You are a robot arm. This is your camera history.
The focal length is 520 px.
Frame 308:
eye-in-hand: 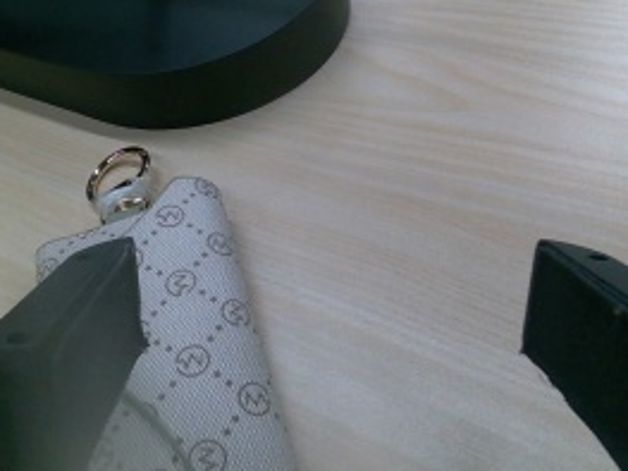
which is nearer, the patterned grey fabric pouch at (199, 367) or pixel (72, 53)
the patterned grey fabric pouch at (199, 367)
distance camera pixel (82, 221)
19 cm
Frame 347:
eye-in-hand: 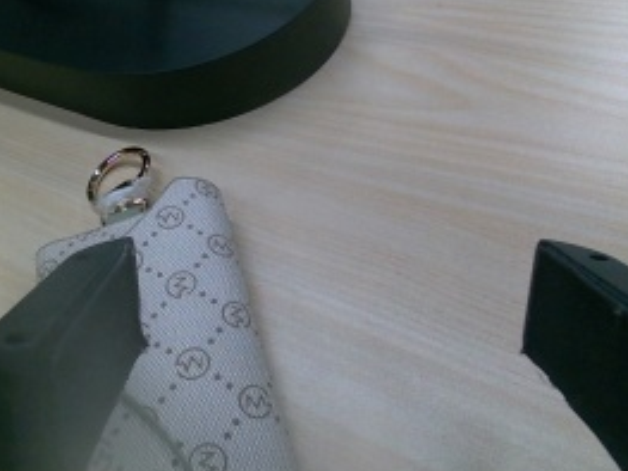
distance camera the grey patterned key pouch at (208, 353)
13 cm
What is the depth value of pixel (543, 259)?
9 cm
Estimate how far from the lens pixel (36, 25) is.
27 cm
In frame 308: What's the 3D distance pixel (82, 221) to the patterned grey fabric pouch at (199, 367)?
10 cm
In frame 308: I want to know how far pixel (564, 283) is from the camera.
9 cm
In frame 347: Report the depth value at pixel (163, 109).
21 cm
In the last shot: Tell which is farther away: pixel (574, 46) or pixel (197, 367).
pixel (574, 46)
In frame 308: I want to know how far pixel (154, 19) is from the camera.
26 cm
